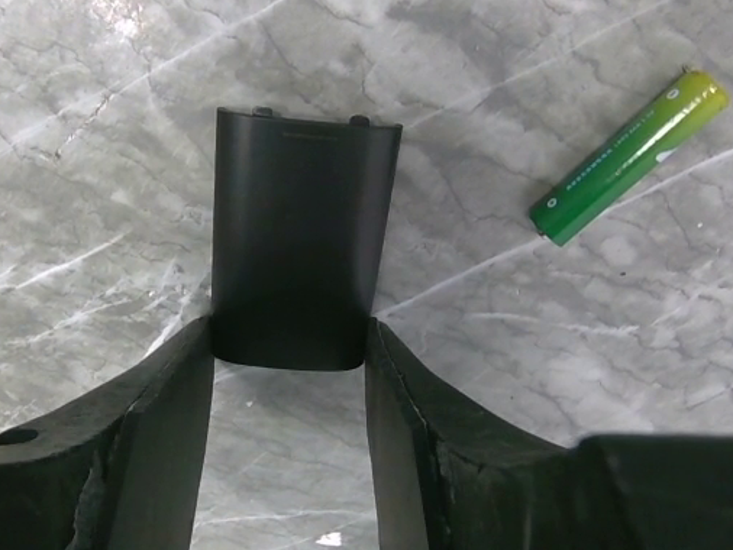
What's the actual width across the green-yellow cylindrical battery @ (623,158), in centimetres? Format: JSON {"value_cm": 1.0}
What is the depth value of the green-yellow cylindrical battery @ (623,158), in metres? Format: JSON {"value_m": 0.119}
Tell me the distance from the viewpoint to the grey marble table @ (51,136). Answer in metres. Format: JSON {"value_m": 0.124}
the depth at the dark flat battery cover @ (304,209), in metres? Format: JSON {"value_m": 0.124}
